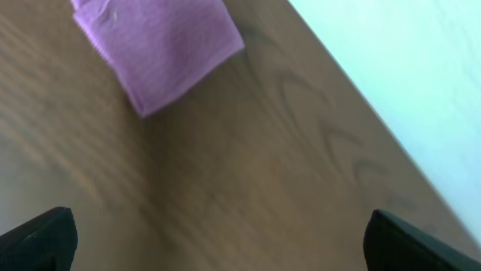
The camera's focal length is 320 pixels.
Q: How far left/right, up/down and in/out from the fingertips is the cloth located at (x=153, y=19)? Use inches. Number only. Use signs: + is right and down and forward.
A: (-2.3, -0.8, 9.0)
